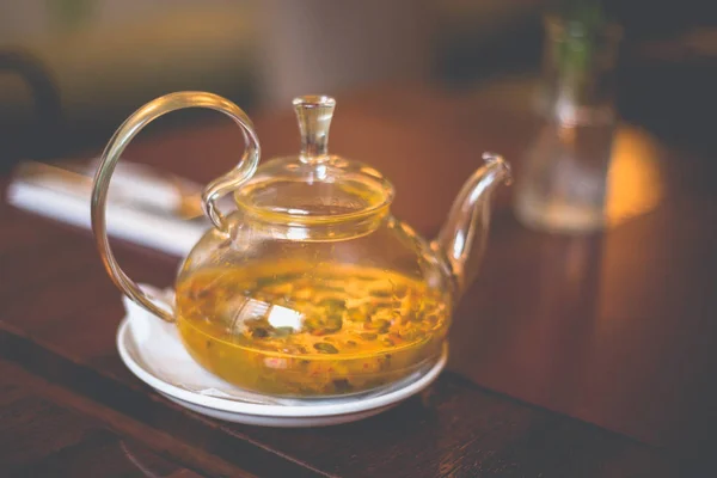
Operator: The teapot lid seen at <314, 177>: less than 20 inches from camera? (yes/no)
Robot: no
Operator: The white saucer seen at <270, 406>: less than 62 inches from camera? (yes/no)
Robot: yes
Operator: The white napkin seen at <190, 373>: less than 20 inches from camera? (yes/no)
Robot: no
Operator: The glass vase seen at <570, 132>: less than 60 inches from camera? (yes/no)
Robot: yes
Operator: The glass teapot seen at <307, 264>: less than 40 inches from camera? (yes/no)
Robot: yes
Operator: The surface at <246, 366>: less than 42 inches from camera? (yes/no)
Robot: yes
